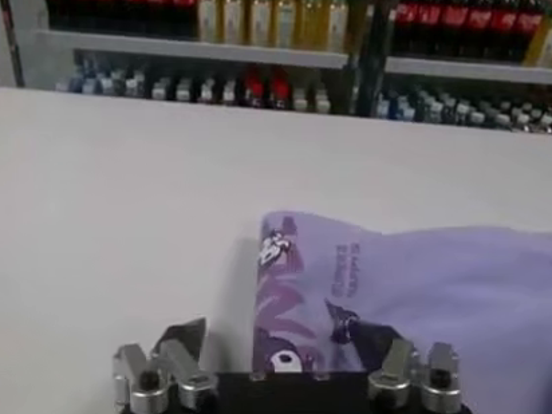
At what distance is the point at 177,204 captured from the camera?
355mm

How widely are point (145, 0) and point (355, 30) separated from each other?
1.903ft

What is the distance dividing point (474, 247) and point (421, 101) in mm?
1243

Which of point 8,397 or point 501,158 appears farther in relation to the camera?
point 501,158

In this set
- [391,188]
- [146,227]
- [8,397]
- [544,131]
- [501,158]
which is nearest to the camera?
[8,397]

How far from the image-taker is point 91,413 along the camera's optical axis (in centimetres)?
19.4

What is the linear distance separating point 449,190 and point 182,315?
0.284 m

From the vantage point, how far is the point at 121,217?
0.332 metres

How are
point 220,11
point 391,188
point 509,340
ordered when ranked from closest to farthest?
point 509,340 < point 391,188 < point 220,11

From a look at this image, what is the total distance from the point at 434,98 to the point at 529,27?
1.049 feet

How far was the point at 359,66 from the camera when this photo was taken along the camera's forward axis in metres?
1.229

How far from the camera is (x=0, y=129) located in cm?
44.4

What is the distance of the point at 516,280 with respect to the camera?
29.1 cm

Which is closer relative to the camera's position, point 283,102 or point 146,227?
point 146,227

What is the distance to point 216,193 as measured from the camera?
0.375 meters

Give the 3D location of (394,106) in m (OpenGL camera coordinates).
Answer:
(0.386, 0.327, -1.482)

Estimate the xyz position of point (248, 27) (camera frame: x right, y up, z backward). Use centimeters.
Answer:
(-8.0, 50.9, -127.5)

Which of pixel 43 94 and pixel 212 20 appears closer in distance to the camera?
pixel 43 94

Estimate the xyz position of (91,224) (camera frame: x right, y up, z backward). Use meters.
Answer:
(-0.136, -0.013, -0.319)

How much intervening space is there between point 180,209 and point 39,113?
264mm

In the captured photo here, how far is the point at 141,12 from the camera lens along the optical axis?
1.234m

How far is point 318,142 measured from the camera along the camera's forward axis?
0.489 metres

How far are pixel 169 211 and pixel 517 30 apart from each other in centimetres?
133.1
